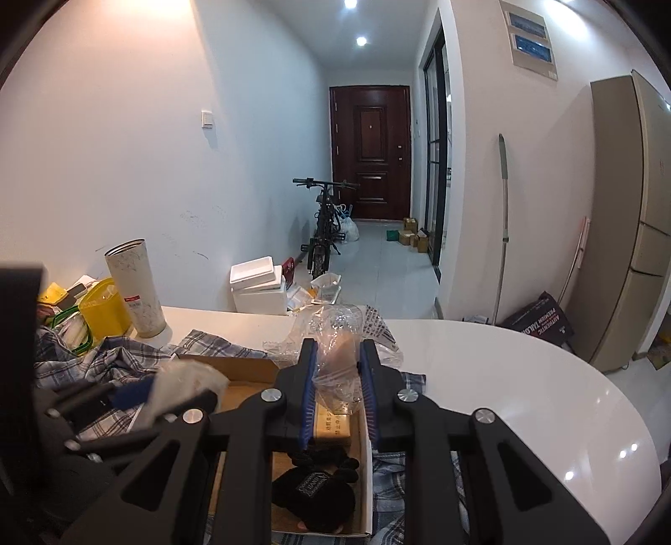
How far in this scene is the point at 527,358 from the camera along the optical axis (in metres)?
0.304

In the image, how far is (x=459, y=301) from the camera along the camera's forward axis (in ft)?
4.577

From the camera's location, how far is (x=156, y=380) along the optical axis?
5.66 inches

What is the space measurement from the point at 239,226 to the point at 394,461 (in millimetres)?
1522

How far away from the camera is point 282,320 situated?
43.6 centimetres

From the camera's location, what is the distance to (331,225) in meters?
2.444

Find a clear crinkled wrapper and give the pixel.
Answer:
(340, 336)

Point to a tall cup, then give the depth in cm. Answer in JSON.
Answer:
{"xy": [134, 289], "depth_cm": 33.9}

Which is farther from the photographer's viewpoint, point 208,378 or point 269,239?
point 269,239

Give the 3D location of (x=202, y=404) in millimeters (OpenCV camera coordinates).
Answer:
(-86, 81, 138)

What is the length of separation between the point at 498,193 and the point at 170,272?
1.621m

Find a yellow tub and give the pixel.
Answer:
[103,312]

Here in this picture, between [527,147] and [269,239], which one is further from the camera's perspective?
[269,239]

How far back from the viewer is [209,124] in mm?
1023

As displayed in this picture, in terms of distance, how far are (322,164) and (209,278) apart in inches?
102.52

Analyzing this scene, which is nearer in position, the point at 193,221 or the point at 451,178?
the point at 193,221

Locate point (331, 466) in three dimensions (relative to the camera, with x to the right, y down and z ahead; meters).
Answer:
(-0.003, 0.156, 0.175)

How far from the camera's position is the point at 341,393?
12.7cm

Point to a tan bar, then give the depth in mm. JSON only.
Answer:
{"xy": [331, 426], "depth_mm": 217}

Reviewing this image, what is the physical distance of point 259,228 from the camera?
69.20 inches

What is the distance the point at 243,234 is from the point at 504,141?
5.301ft

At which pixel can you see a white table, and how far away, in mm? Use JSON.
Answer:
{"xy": [524, 377], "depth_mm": 273}
